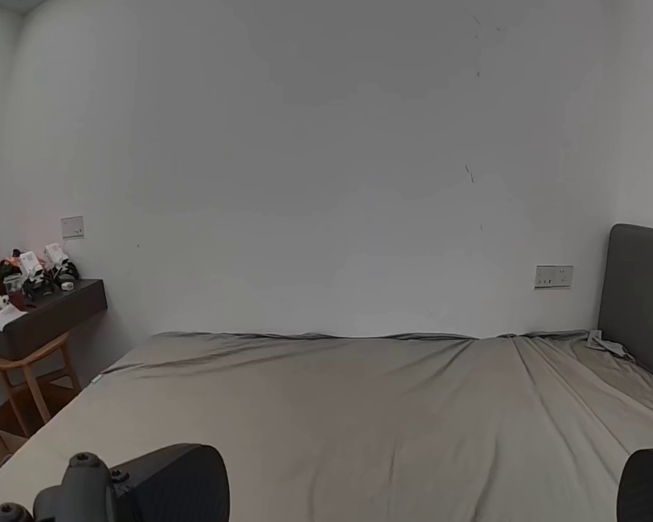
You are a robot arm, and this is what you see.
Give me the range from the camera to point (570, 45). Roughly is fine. roughly 102 centimeters
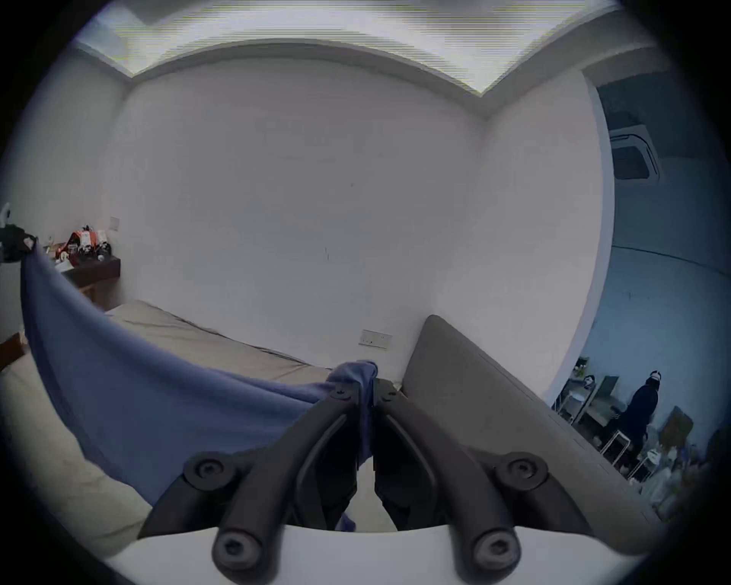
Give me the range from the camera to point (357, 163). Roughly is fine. roughly 103 centimeters
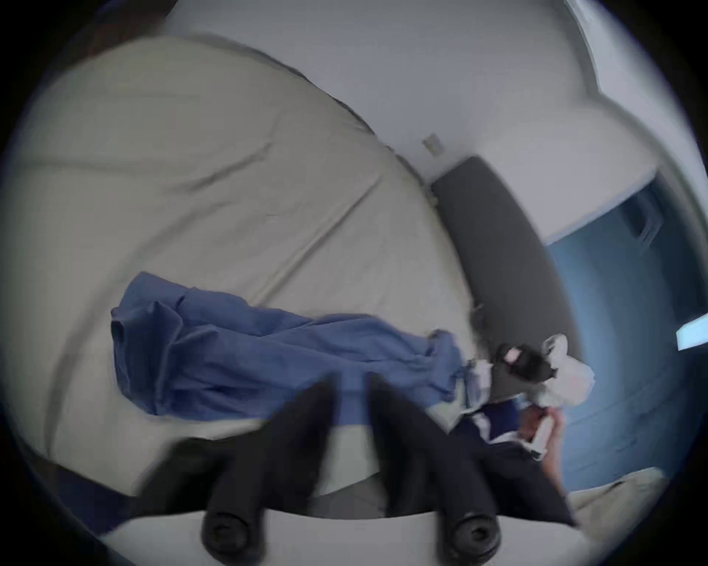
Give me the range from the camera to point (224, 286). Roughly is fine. roughly 18 centimeters
